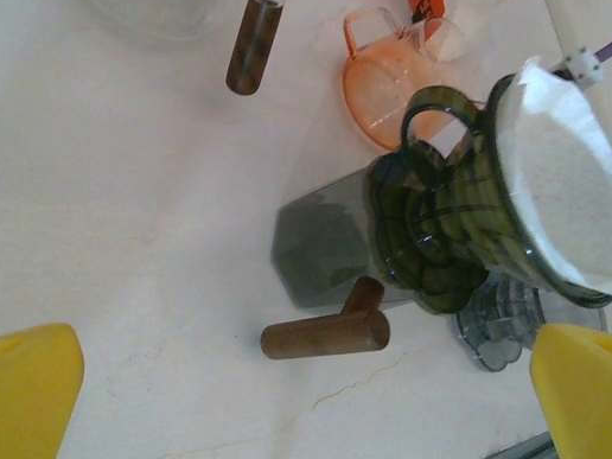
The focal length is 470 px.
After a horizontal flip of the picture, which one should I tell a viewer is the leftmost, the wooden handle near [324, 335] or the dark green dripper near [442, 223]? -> the dark green dripper
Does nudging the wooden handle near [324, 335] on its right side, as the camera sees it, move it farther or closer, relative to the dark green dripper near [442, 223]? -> farther
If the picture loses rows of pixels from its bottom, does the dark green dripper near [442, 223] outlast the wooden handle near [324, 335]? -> yes
